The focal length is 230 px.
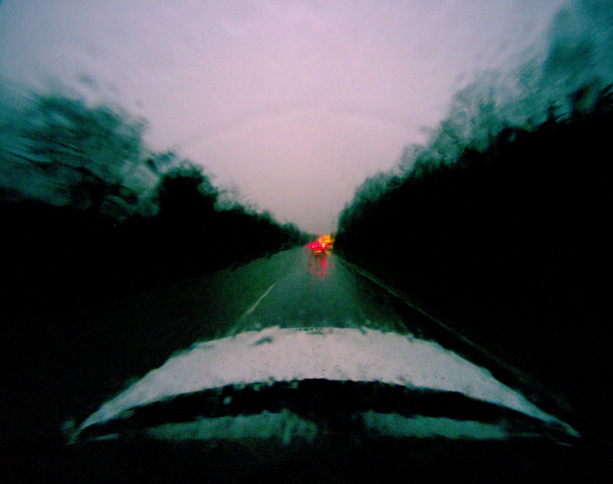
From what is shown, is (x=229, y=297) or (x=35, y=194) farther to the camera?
(x=35, y=194)

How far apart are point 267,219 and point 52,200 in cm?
4610

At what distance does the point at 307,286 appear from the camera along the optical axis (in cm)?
770

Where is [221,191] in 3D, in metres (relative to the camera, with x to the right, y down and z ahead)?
(-10.54, -5.71, 26.94)

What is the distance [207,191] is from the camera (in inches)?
817

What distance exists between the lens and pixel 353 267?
13.8 metres

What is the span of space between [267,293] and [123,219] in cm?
1251

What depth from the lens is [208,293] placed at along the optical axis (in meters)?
7.06

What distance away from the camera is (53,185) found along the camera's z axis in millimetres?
9252

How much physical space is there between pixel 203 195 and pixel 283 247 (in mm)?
25338

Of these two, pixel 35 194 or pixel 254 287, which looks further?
pixel 35 194

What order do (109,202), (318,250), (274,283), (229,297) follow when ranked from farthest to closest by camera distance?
(318,250)
(109,202)
(274,283)
(229,297)

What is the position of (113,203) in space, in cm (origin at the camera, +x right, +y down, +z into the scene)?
(-1024, -189, 1194)

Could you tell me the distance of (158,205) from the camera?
1549 cm

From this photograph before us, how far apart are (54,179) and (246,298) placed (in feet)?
36.0

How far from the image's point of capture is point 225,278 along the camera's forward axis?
1000cm

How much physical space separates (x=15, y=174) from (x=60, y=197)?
6.76 feet

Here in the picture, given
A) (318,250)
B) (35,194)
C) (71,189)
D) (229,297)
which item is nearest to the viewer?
(229,297)

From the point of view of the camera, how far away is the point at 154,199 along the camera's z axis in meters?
16.4

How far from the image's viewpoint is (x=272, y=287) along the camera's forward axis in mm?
7847

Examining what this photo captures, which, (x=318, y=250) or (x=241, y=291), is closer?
(x=241, y=291)

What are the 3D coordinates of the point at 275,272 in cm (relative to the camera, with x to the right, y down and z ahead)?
(-182, 164, 1180)

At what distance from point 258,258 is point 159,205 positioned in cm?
985
